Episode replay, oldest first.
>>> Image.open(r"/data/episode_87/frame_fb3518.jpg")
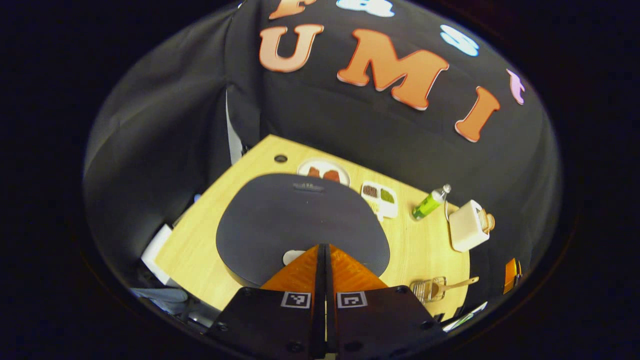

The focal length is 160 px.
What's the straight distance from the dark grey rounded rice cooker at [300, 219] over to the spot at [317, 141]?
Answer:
59.5 centimeters
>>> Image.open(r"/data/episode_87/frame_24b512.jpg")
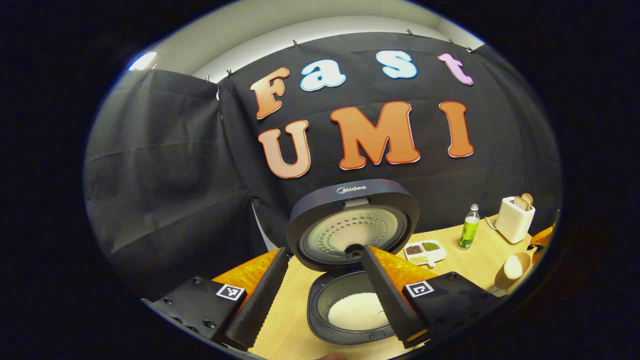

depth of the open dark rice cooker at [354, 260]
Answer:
31.2 centimeters
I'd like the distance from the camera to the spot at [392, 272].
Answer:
9.0 centimeters
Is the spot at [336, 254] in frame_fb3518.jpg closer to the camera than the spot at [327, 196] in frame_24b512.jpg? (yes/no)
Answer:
Yes
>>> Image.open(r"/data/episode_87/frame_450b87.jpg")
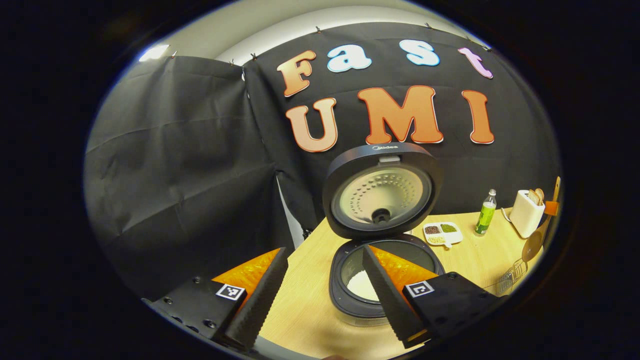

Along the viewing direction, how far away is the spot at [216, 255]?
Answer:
58.2 centimeters
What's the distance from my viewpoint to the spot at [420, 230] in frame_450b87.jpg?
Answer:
53.2 centimeters
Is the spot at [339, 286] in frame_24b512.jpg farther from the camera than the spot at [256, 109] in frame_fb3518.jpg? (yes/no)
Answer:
No
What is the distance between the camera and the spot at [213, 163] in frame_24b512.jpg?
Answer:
76.4 centimeters
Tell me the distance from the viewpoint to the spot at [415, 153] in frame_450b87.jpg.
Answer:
19.6 centimeters
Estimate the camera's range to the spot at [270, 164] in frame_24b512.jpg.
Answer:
85.7 centimeters
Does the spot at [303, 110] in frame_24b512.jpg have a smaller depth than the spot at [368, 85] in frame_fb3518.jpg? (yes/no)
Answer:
No
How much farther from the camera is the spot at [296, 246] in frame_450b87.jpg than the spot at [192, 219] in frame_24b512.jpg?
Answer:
81.7 centimeters
